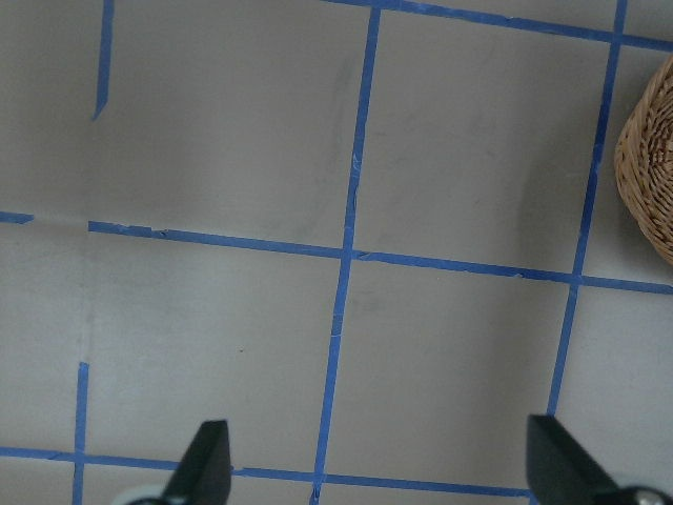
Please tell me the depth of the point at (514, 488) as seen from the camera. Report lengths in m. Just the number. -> 0.523
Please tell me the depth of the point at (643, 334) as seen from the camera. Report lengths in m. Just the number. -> 0.508
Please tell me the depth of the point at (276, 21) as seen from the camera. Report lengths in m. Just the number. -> 0.448
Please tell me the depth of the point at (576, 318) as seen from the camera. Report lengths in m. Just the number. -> 0.501
